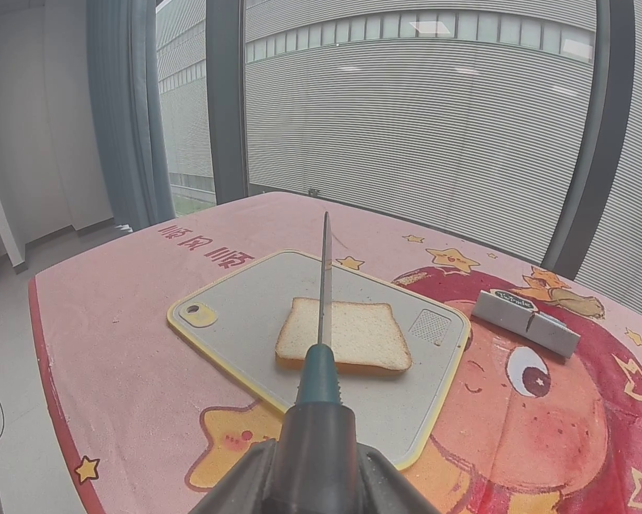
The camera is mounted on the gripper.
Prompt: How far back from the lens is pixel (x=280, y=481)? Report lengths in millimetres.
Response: 56mm

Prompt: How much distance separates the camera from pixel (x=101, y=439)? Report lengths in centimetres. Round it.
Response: 12cm

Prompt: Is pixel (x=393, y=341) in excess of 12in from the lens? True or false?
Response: false

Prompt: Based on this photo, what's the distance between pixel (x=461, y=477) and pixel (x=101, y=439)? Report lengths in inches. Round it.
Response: 9in

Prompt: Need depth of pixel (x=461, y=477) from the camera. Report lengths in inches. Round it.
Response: 5in

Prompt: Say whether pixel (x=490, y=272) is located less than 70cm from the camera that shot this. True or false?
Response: true

